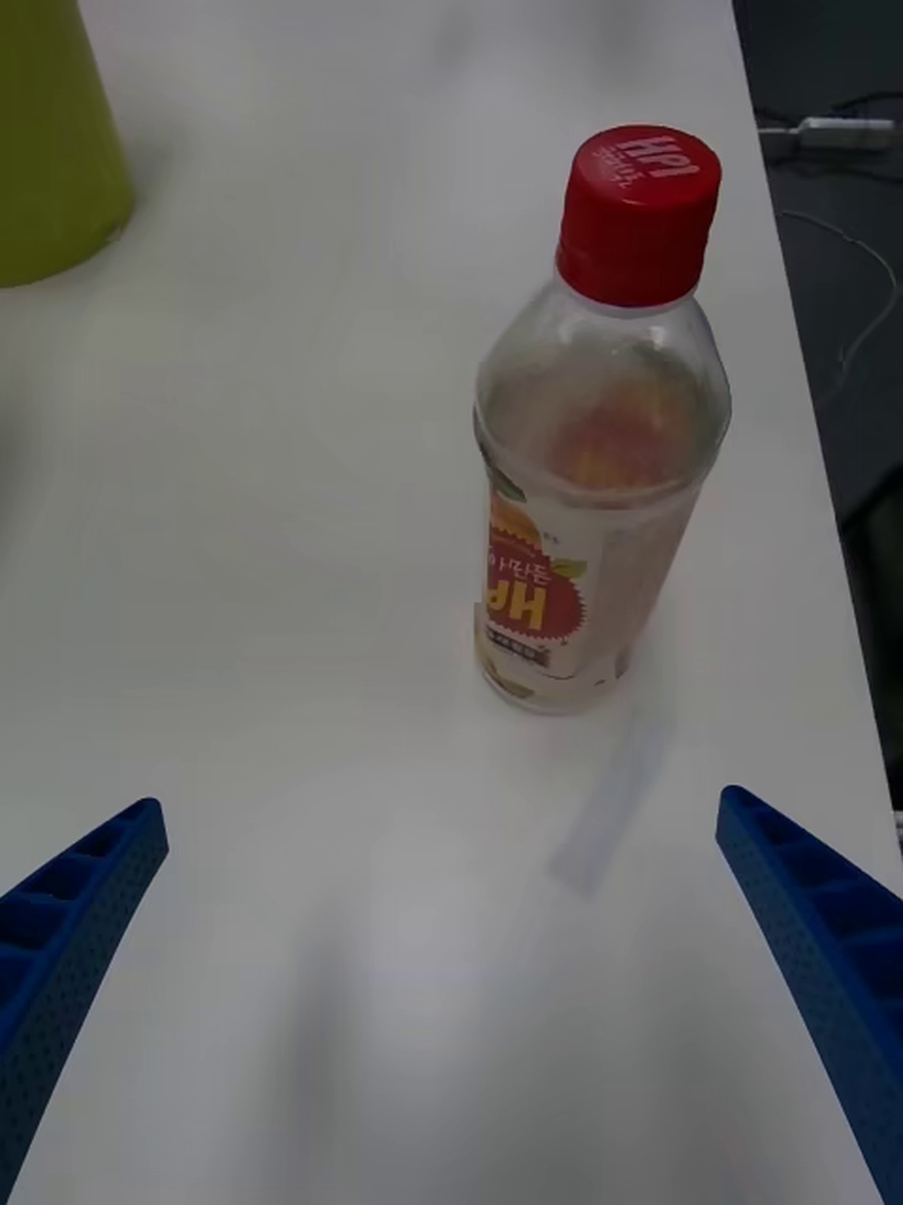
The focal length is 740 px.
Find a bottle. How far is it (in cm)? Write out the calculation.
Pixel: (593, 433)
Opposite edges: (480, 368), (711, 463)
Size in the image = √((711 − 480)² + (463 − 368)²) = 250 px
Actual size ≈ 6.5 cm
Distance = focal length × actual size / size in the image = 740 × 6.5 / 250 = 19.2 cm
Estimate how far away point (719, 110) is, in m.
0.541
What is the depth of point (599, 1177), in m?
0.235
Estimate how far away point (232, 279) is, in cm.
46.1
